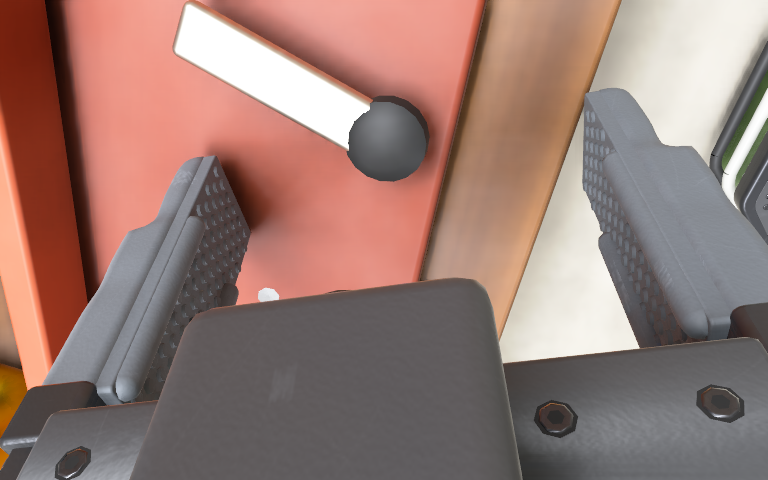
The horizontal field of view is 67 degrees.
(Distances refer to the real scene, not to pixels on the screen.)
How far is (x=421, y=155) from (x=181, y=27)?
2.46 inches

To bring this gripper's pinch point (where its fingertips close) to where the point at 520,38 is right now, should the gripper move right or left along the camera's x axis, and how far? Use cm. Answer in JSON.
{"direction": "right", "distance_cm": 2.8}

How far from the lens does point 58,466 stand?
0.245ft

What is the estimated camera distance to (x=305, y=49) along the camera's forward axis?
14.2cm

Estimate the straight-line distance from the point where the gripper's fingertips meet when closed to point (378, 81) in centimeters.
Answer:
2.6

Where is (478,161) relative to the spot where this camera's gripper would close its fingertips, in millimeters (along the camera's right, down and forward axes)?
(21, -2, 2)

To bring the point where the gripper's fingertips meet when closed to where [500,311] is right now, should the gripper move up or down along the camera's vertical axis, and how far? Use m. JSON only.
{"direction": "down", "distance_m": 0.042}

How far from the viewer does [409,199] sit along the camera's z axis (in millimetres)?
156

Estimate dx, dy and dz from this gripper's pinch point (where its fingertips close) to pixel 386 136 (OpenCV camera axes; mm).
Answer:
(-4, -5, -24)

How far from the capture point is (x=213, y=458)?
0.05 metres

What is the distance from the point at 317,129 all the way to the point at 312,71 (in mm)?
13

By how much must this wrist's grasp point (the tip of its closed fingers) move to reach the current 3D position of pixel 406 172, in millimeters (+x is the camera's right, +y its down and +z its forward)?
(1, 3, -18)

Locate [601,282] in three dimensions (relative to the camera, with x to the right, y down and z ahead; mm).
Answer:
(431, 84, 1149)

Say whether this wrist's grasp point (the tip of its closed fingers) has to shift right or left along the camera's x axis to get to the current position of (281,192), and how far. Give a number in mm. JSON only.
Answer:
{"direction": "left", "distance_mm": 34}

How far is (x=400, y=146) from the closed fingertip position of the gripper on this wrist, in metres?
0.02

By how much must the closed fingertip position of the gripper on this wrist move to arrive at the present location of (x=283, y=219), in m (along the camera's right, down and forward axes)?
(-0.034, 0.013, 0.011)

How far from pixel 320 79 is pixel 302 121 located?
1.1cm

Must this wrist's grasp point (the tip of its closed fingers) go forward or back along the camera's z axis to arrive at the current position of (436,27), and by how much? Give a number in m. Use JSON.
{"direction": "back", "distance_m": 0.025}

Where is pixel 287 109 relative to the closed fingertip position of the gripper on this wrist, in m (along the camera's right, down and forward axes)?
(-0.028, -0.012, -0.020)

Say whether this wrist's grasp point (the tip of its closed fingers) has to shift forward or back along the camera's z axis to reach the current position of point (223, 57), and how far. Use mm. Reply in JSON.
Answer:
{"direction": "back", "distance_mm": 23}
